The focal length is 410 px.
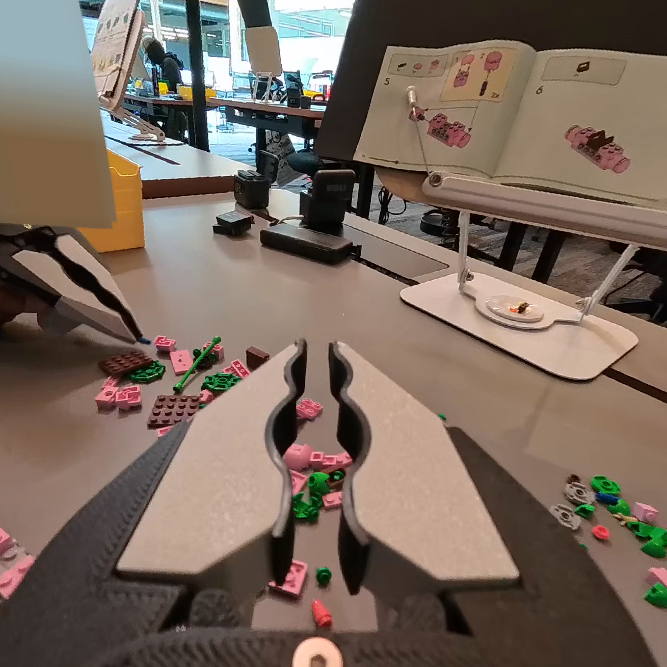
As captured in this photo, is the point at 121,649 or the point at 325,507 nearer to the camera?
the point at 121,649

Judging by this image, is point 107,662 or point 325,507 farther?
point 325,507

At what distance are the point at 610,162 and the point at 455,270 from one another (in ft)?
0.923

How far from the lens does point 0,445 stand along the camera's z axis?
0.809ft

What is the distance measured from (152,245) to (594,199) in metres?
0.525

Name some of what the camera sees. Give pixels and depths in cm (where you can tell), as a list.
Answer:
- open instruction booklet [545, 114]: 35.5 cm
- white stand [519, 331]: 44.7 cm
- yellow bin [122, 210]
- blue pin [144, 341]: 35.6 cm

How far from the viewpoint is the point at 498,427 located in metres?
0.309

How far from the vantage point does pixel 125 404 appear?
0.282m

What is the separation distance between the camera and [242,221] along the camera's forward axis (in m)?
0.650

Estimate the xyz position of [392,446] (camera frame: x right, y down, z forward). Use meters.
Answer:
(0.012, 0.025, 0.087)

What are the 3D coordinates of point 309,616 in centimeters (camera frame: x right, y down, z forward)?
(-1.2, 13.2, 17.5)

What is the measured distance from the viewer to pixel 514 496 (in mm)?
75

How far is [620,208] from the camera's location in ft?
1.053

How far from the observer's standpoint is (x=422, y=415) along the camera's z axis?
97 millimetres

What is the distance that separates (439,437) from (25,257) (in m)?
0.342

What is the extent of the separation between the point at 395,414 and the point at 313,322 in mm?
337

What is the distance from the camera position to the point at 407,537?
66 mm
